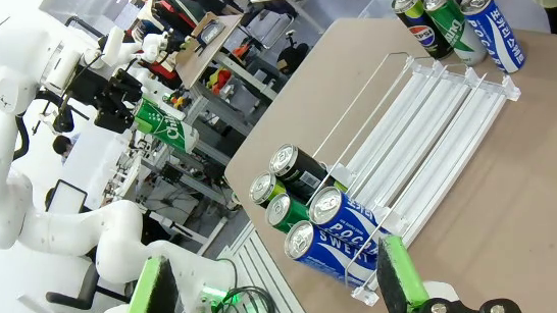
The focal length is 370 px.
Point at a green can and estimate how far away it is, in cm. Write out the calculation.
Position in the image: (284, 212)
Endpoints: (278, 230), (295, 200)
Span in pixels = √((295 - 278)² + (230 - 200)²) = 34 px
Actual span ≈ 4.9 cm
Distance from the camera = focal length · actual span / span in pixels = 370 · 4.9 / 34 = 53.3 cm
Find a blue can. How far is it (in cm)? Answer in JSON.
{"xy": [336, 214], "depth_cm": 43.3}
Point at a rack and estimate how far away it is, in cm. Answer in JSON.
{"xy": [401, 171], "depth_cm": 57.4}
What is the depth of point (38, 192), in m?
2.769
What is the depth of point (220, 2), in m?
4.922
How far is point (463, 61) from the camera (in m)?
0.581
